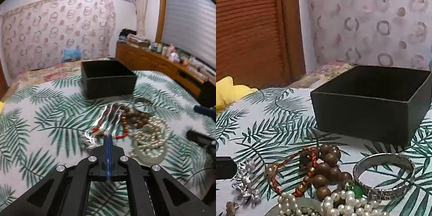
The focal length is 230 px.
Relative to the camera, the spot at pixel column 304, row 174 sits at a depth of 24.3 centimetres.
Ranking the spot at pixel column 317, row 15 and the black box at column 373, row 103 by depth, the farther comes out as the spot at pixel column 317, row 15.
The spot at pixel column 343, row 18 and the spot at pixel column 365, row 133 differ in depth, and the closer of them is the spot at pixel column 365, row 133.
